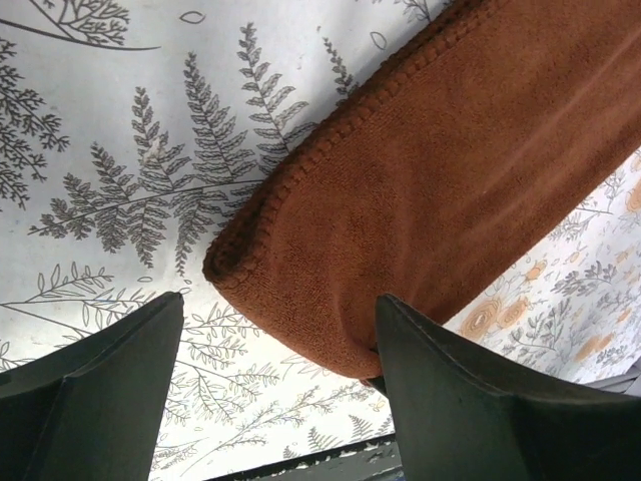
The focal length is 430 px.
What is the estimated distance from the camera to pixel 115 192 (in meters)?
0.13

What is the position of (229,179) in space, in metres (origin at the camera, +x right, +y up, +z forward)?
(-0.032, 0.021, 0.150)

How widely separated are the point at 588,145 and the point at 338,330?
16.8 cm

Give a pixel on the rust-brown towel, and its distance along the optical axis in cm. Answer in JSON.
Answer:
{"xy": [480, 169], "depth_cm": 19.9}

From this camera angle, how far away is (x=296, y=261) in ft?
0.54

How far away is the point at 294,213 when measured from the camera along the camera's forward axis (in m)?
0.16

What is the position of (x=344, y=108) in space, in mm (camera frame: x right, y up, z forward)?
(8, 48, 157)

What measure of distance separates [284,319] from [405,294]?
0.07 metres

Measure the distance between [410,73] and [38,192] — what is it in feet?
0.42

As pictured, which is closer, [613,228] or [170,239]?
[170,239]

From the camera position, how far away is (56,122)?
0.11m

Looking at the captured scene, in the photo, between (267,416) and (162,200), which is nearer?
(162,200)

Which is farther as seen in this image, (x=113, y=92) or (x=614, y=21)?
(x=614, y=21)

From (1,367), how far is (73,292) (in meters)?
0.04

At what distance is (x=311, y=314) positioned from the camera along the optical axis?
0.585ft

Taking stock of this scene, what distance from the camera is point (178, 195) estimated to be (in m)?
0.14

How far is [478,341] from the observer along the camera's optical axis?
1.096 ft

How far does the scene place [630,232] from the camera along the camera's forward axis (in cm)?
38.5
